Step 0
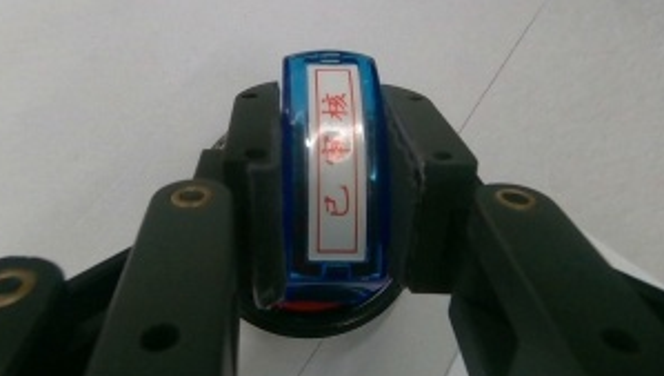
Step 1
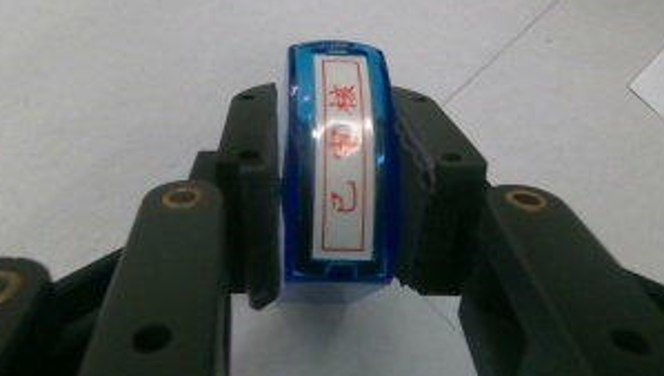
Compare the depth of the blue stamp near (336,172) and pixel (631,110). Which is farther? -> Pixel (631,110).
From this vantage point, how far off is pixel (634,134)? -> 0.159 metres.
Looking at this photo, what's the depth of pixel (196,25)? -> 0.149 metres.
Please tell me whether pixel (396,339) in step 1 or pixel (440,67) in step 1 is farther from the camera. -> Pixel (440,67) in step 1.
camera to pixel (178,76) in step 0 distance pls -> 0.158 metres.
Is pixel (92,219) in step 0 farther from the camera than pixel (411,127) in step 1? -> Yep.
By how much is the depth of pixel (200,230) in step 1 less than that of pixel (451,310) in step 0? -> 0.024 metres.
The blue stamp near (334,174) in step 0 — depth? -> 0.101 metres.
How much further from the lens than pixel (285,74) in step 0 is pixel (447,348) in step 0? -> 0.038 metres.
